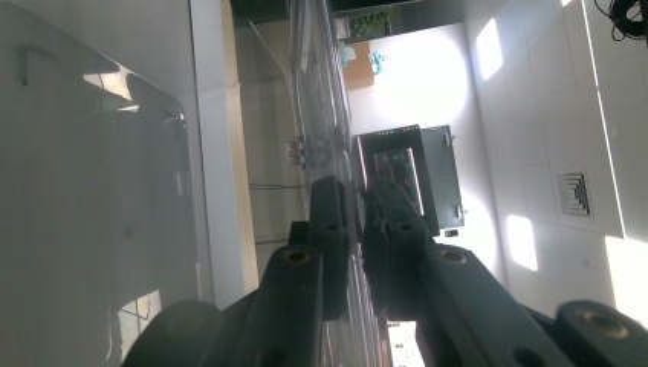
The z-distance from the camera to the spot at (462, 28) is 4.014m.
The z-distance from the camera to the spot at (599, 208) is 2.544m.
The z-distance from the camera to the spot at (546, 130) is 2.964m.
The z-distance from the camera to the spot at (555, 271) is 3.097m.
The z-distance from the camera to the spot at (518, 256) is 3.607m.
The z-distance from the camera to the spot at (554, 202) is 2.993m.
